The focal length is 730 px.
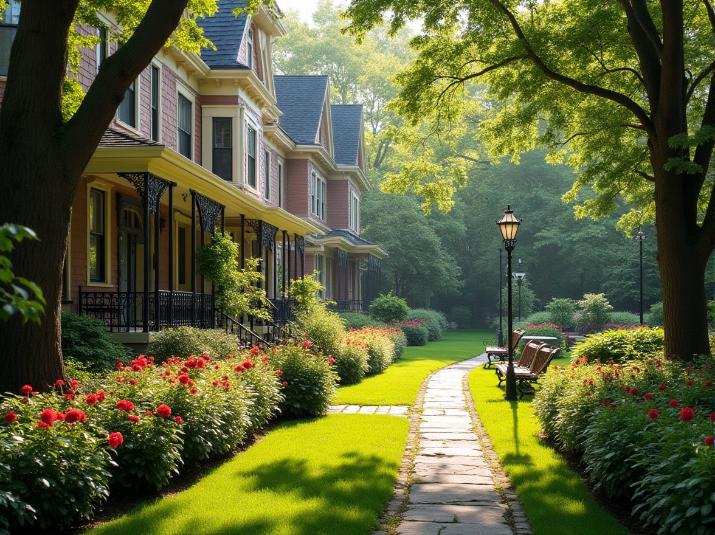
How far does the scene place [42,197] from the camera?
7820 millimetres

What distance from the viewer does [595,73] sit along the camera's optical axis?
49.3ft

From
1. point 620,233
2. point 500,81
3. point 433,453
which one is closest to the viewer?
point 433,453

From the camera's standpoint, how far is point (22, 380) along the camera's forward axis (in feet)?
25.2

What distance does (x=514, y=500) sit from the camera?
22.9ft

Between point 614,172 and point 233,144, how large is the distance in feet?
34.1

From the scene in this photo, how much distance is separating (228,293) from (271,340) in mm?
3838

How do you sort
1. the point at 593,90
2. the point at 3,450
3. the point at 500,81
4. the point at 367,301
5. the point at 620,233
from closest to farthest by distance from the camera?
1. the point at 3,450
2. the point at 593,90
3. the point at 500,81
4. the point at 367,301
5. the point at 620,233

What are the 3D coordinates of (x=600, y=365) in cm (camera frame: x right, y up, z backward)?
(418, -168, -1263)

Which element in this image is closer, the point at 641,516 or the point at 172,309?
the point at 641,516

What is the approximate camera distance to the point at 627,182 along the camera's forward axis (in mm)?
16922

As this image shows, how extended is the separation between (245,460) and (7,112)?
15.3 ft

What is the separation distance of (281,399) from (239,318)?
8671mm

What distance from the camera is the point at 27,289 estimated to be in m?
6.91

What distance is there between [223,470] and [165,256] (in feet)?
40.6

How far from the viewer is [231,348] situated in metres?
13.2

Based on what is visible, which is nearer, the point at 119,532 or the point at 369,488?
the point at 119,532

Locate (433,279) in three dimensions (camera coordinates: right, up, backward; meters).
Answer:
(5.19, -0.85, -49.91)

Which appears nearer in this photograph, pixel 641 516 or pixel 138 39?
pixel 641 516

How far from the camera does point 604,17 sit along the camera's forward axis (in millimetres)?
13727

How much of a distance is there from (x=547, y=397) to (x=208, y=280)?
8.96 meters

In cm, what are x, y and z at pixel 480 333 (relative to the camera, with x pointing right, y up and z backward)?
(880, -472, -5244)

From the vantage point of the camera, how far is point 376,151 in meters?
62.7
